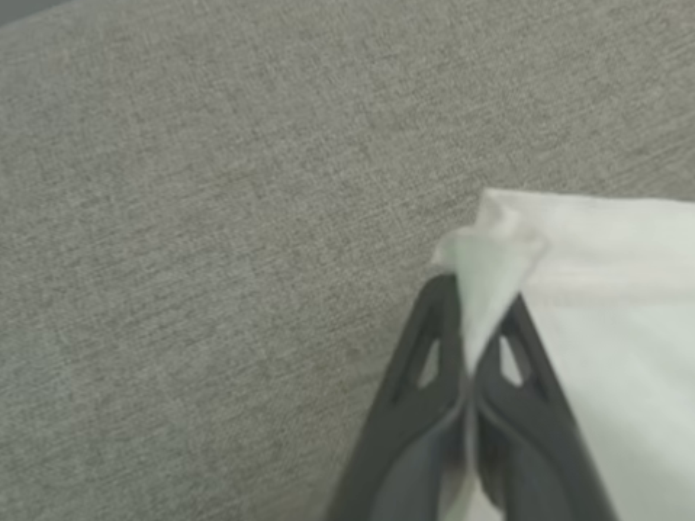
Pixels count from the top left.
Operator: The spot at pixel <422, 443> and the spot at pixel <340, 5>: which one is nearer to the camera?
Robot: The spot at pixel <422, 443> is closest.
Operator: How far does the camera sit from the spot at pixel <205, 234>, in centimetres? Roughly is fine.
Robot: It's roughly 17 centimeters from the lens.
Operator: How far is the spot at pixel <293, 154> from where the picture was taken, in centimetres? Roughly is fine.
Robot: About 18 centimeters from the camera.
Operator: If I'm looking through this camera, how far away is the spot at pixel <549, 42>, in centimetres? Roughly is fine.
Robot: 18 centimeters from the camera.
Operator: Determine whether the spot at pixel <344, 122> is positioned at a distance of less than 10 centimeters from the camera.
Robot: Nope
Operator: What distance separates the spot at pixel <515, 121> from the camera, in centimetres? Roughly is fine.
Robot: About 18 centimeters.
